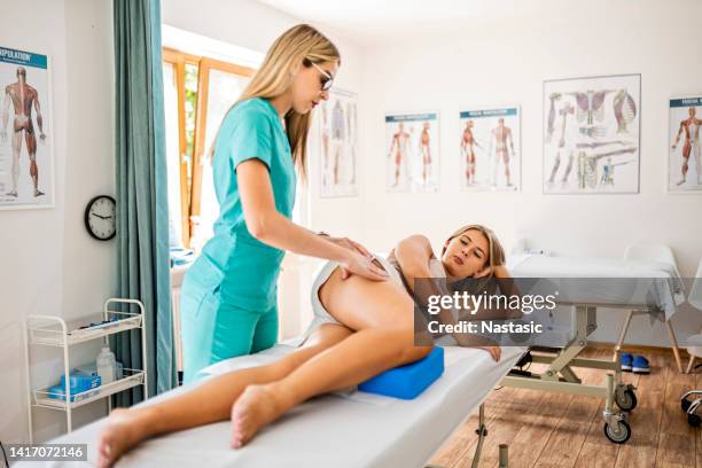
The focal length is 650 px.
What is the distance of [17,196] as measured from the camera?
2443 millimetres

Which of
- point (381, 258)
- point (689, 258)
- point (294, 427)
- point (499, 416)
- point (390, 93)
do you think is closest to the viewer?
point (294, 427)

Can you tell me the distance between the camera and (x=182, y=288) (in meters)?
1.64

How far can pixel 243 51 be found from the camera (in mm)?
3783

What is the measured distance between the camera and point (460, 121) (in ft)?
15.8

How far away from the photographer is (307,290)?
4590 millimetres

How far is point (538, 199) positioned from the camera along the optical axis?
15.1 feet

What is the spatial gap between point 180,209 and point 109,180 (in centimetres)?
92

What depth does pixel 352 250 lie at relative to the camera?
174cm

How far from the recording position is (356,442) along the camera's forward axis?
1190mm

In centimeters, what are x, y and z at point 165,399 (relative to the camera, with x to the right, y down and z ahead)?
(-38, 34, 134)

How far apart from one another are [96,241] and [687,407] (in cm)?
279

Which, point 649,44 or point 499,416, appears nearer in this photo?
point 499,416

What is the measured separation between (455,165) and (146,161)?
8.88 ft

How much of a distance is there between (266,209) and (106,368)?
1.57 m

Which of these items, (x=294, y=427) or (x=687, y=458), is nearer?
(x=294, y=427)

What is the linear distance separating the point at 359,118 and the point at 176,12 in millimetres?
2167

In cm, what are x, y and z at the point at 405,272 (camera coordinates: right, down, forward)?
(18, 13, 213)

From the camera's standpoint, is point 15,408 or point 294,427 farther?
point 15,408

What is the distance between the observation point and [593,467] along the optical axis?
97.7 inches

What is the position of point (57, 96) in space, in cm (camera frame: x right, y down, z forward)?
(-118, -55, 260)

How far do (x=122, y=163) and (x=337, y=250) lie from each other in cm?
155

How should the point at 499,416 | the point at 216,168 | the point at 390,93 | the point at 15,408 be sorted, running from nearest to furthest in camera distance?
the point at 216,168 < the point at 15,408 < the point at 499,416 < the point at 390,93
